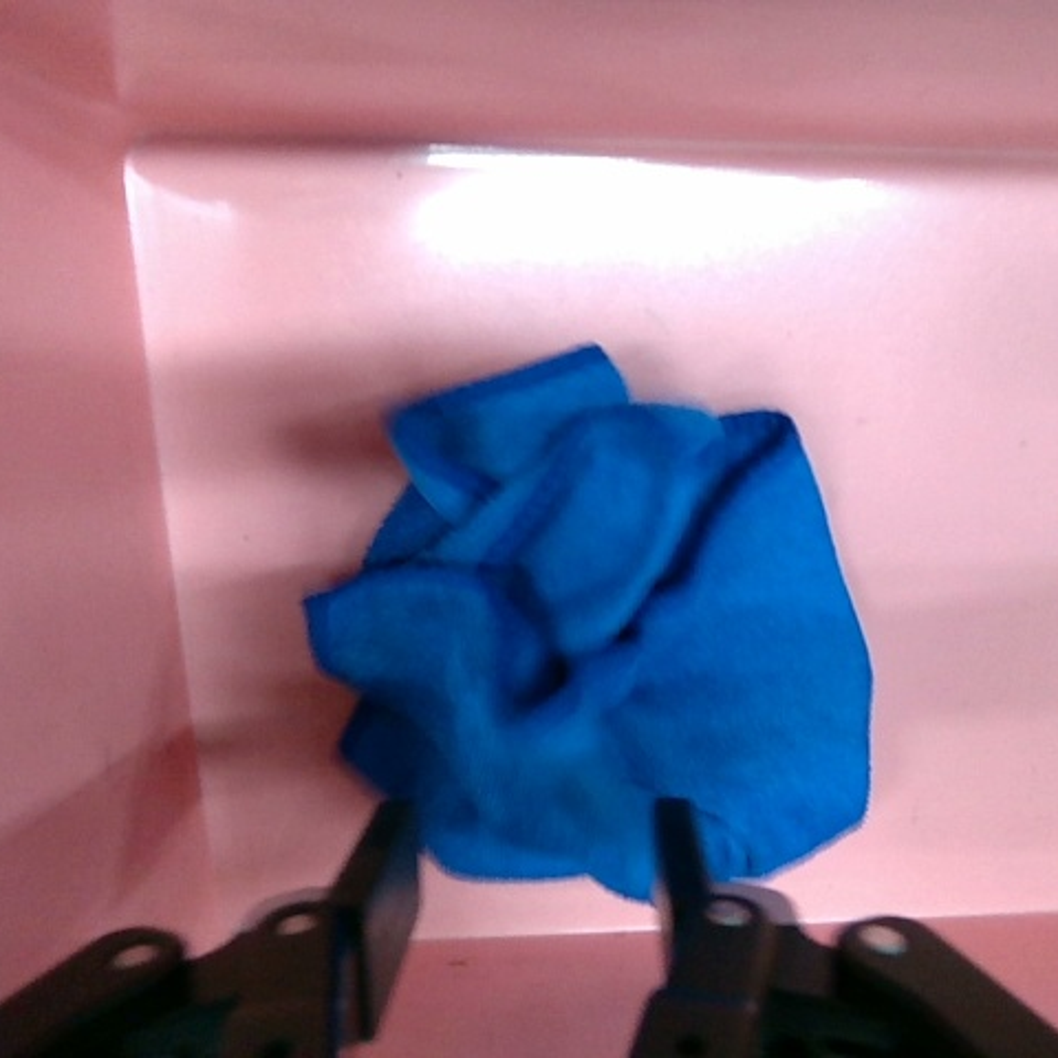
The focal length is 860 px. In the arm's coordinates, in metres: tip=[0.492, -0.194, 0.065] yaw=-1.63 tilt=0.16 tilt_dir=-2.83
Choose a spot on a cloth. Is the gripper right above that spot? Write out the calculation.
Cloth: at (596, 618)
Going straight down, the gripper lands at: (531, 752)
Gap right in the picture: about 0.016 m
Gap up in the picture: about 0.028 m
Picture right, in the arm's axes = (cos(yaw), sin(yaw)) = (cos(-1.63), sin(-1.63)) = (-0.059, -0.998)
Picture up, in the arm's axes = (-sin(yaw), cos(yaw)) = (0.998, -0.059)
Move = gap right * picture right + gap up * picture up = 0.016 * (-0.059, -0.998) + 0.028 * (0.998, -0.059) = (0.027, -0.018) m
Goal = tip + move = (0.492, -0.194) + (0.027, -0.018) = (0.519, -0.212) m
Distance to move = sqrt(0.027^2 + (-0.018)^2) = 0.032 m
Lined up (within 0.02 m)? 0.032 >= 0.02, so no
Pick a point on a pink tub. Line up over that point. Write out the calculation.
Pink tub: at (190, 232)
Going straight down, the gripper lands at: (531, 752)
Gap right in the picture: about -0.072 m
Gap up in the picture: about 0.117 m
Picture right, in the arm's axes = (cos(yaw), sin(yaw)) = (cos(-1.63), sin(-1.63)) = (-0.059, -0.998)
Picture up, in the arm's axes = (-sin(yaw), cos(yaw)) = (0.998, -0.059)
Move = gap right * picture right + gap up * picture up = -0.072 * (-0.059, -0.998) + 0.117 * (0.998, -0.059) = (0.121, 0.065) m
Goal = tip + move = (0.492, -0.194) + (0.121, 0.065) = (0.613, -0.129) m
Distance to move = sqrt(0.121^2 + 0.065^2) = 0.137 m
Already lined up (within 0.02 m)? 0.137 >= 0.02, so no
